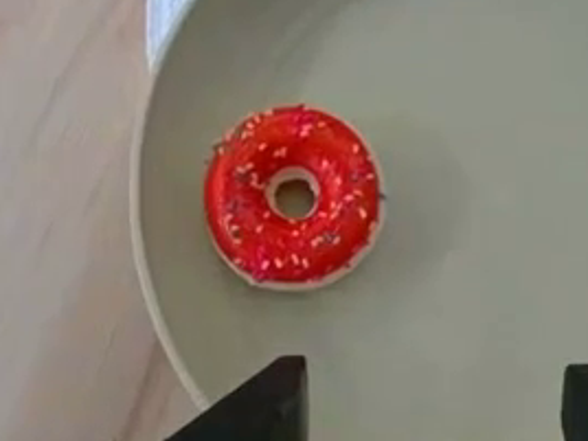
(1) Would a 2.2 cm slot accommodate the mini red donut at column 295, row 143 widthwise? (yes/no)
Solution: No
